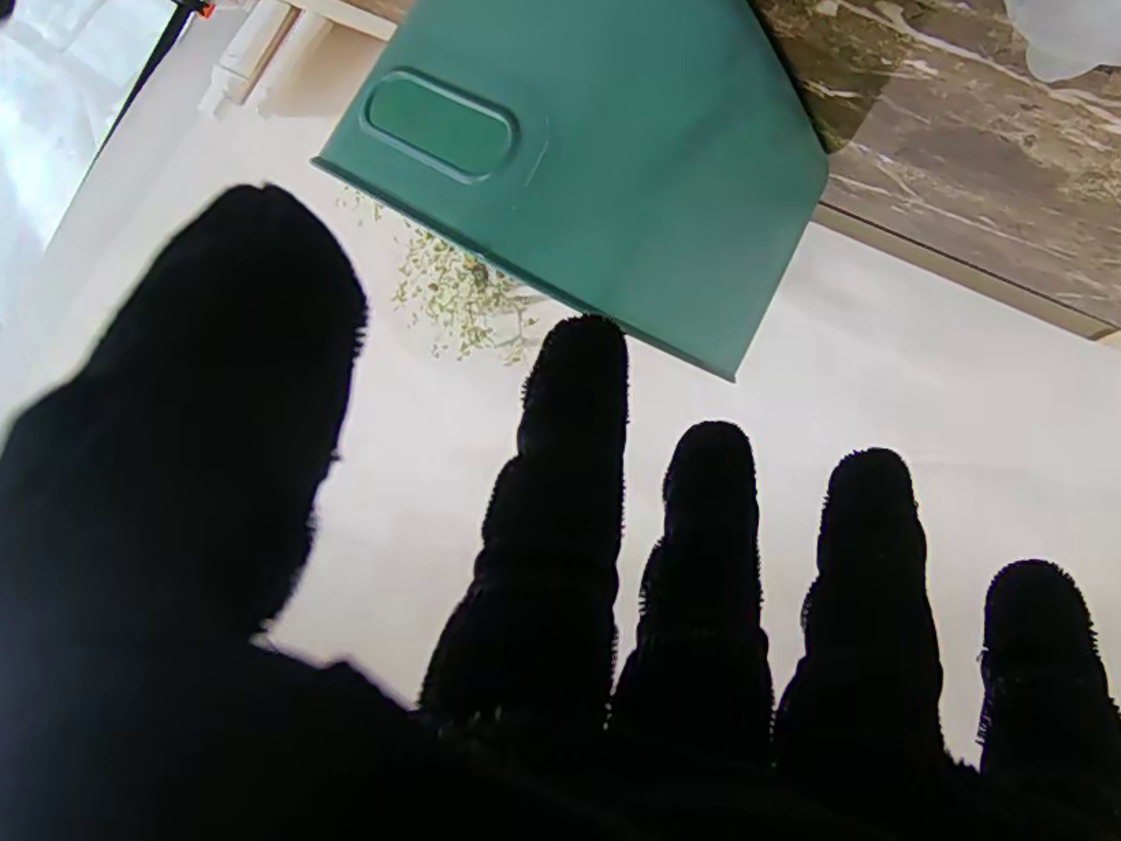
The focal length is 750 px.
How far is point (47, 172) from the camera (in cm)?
165.8
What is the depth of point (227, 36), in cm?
102.3
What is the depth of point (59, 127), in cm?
163.5
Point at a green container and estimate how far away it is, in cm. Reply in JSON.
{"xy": [574, 125], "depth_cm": 27.5}
